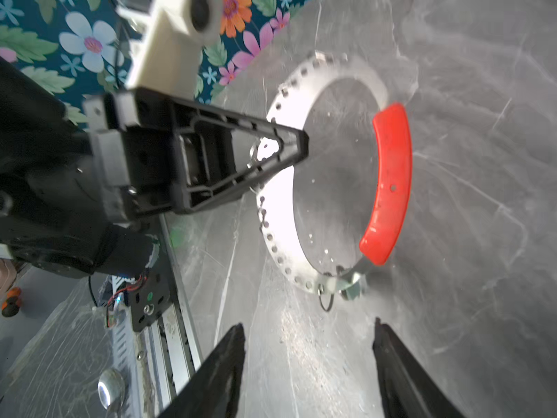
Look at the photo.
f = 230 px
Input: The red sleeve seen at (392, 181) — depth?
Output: Somewhere near 4.6 in.
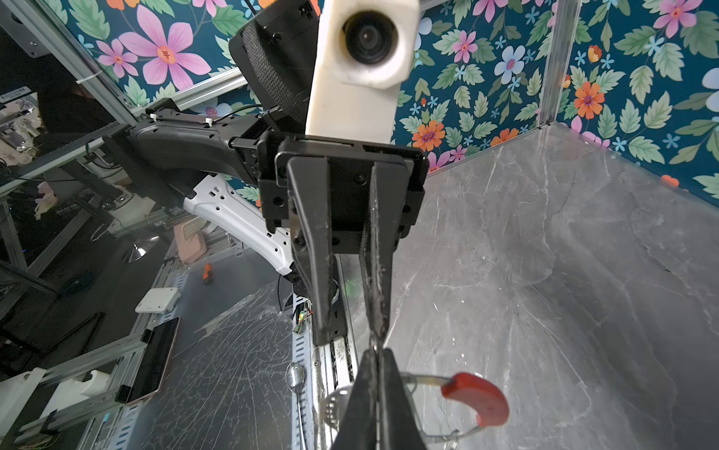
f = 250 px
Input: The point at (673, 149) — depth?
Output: Somewhere near 20.5 in.
